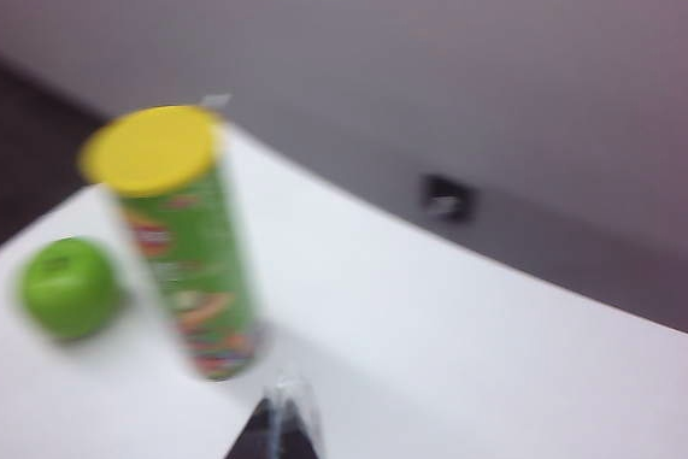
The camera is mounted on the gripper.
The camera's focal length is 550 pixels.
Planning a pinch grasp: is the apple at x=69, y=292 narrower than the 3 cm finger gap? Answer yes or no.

No

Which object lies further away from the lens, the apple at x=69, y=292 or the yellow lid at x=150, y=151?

I'd go with the apple.

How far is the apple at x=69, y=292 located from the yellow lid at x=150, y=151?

Estimated: 18.2 cm.

